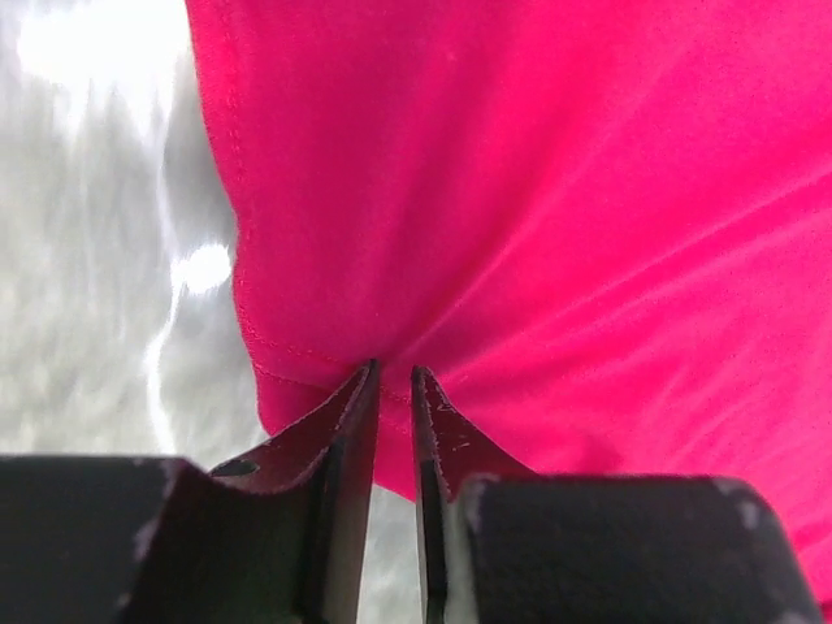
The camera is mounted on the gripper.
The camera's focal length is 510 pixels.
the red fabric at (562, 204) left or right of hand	Right
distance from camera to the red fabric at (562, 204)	14 cm
